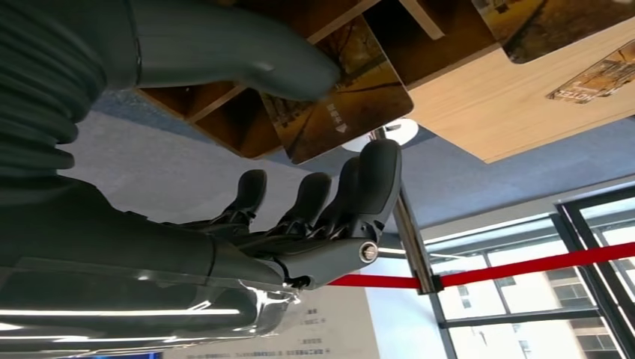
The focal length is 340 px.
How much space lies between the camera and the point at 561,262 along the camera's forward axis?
3.555ft
